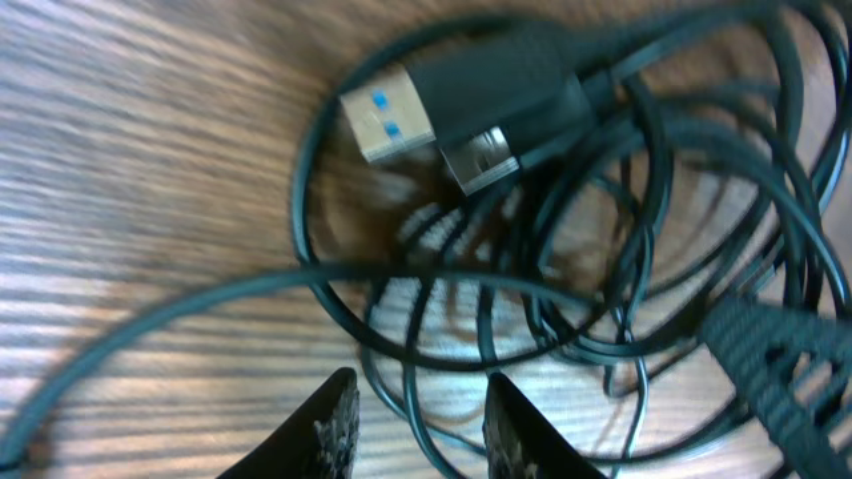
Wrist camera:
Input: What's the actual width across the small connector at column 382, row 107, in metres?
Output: Around 0.014 m.
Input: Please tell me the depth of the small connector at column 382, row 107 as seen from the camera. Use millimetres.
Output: Around 80 mm.
